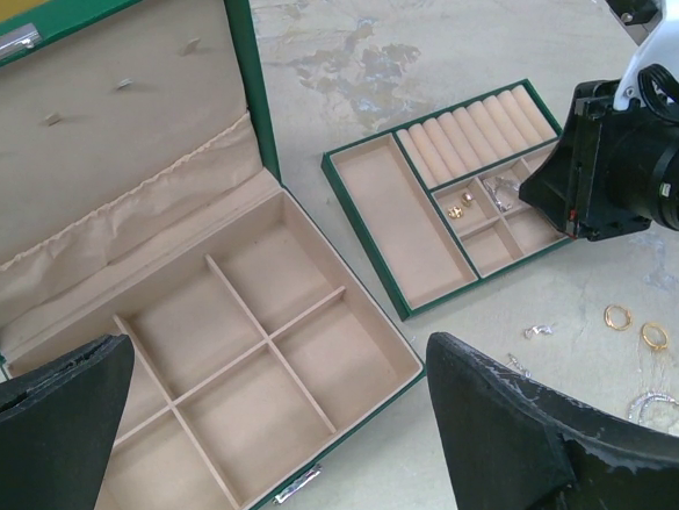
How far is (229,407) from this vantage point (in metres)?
0.363

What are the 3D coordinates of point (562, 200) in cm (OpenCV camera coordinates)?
(16.4, -4.0, 38.0)

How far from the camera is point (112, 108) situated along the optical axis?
25.8 centimetres

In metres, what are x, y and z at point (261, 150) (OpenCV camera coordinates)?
(-0.056, -0.075, 0.356)

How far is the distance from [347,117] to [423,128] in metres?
0.070

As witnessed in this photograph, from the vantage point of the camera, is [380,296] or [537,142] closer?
[380,296]

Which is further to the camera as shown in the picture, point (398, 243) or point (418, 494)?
point (398, 243)

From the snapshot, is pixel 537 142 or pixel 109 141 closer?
pixel 109 141

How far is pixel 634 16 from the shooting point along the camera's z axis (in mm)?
288

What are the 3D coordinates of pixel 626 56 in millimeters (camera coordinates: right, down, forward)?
(299, -207, 542)

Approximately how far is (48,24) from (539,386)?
225mm

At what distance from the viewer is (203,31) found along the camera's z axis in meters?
0.264

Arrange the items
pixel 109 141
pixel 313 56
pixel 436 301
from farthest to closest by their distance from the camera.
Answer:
pixel 313 56 > pixel 436 301 > pixel 109 141

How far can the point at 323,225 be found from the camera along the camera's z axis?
1.406 feet

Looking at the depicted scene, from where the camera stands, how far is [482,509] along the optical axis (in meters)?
0.105

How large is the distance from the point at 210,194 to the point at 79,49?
0.451ft

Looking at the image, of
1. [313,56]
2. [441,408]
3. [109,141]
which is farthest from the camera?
[313,56]

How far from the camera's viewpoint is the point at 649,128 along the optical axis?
0.299 metres

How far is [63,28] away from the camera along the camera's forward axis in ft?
0.661

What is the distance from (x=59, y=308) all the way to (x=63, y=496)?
252 millimetres

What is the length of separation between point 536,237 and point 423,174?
0.375 feet

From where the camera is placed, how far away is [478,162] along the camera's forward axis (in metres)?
0.449
